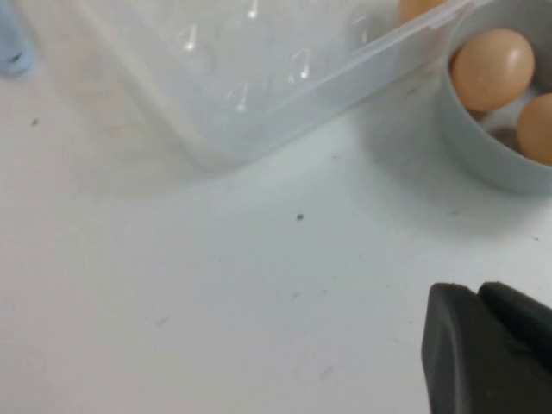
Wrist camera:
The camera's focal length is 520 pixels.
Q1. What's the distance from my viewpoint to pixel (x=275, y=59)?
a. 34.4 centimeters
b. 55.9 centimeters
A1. a

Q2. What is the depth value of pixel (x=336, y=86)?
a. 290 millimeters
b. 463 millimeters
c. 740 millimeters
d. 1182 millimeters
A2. a

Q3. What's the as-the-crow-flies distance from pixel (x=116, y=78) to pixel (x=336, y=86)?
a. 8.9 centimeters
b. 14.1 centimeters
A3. b

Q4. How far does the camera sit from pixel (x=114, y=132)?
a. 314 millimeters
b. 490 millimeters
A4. a

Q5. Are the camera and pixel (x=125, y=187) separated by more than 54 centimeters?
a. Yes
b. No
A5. b

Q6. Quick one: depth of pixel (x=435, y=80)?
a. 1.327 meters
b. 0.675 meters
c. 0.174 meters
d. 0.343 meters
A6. d

